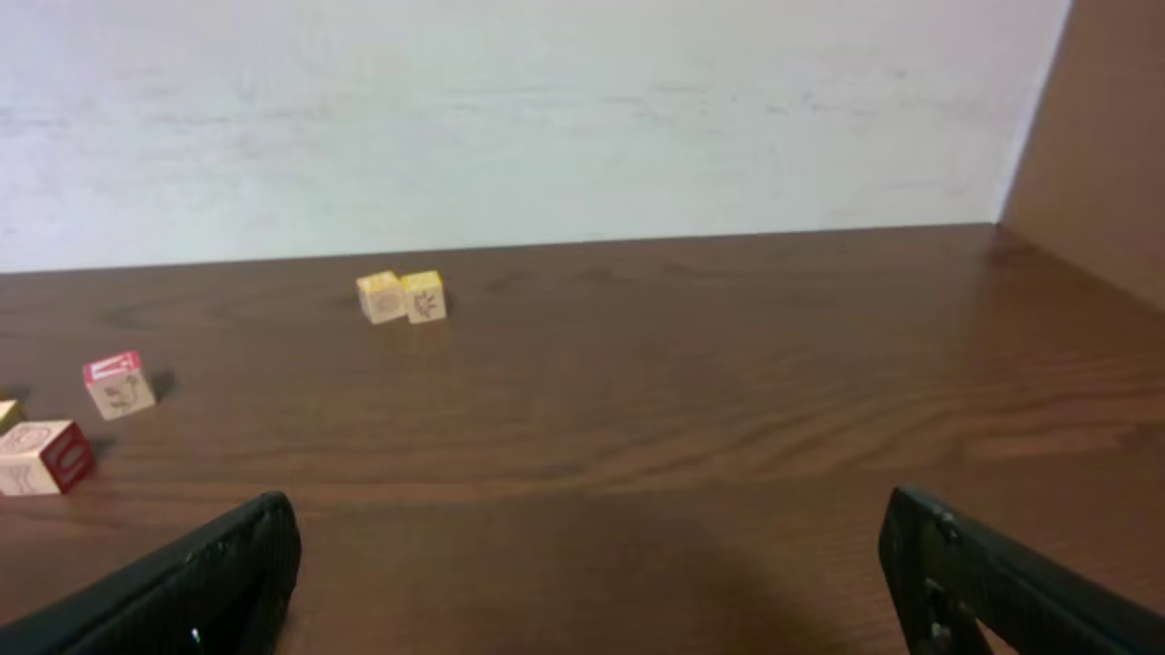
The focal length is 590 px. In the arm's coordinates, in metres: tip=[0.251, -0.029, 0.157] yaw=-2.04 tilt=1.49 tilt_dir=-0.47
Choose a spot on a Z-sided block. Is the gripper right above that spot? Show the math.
Z-sided block: at (46, 453)
Where the gripper would land: below the image
Offset right in the image ≈ -0.293 m
Offset up in the image ≈ 0.176 m
Image right, in the arm's axes = (cos(yaw), sin(yaw)) = (cos(-2.04), sin(-2.04)) = (-0.452, -0.892)
Image up, in the arm's axes = (-sin(yaw), cos(yaw)) = (0.892, -0.452)
Move = offset right * image right + offset up * image up = -0.293 * (-0.452, -0.892) + 0.176 * (0.892, -0.452) = (0.289, 0.182) m
Goal = tip + move = (0.251, -0.029) + (0.289, 0.182) = (0.540, 0.153) m
Distance to move = sqrt(0.289^2 + 0.182^2) = 0.342 m
Lined up (within 0.02 m)? 0.342 >= 0.02, so no
